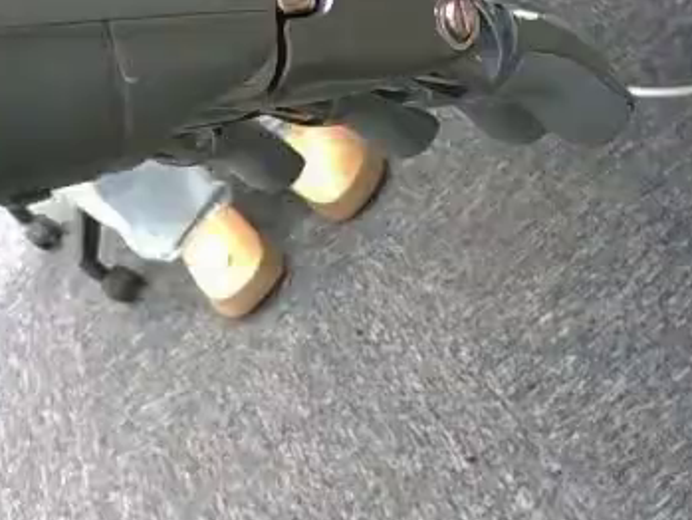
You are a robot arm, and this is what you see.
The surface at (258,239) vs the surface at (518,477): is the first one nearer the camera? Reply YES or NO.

NO

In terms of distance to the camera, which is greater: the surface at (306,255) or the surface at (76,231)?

the surface at (76,231)

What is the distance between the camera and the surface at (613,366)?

about 27.7 in

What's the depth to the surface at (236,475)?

about 35.0 in

